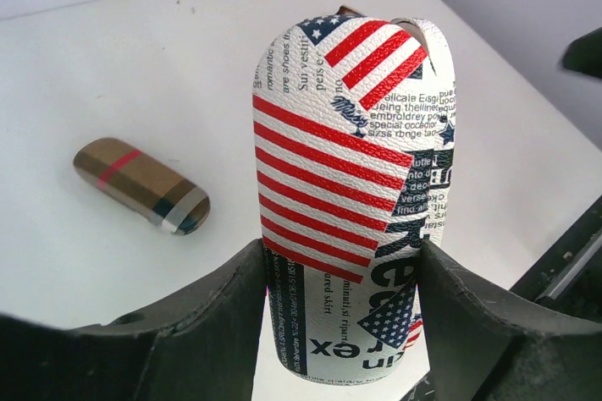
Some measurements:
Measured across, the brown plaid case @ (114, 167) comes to 2.4 in.
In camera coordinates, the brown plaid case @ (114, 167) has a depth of 15.7 in.
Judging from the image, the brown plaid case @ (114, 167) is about 6.2 in long.
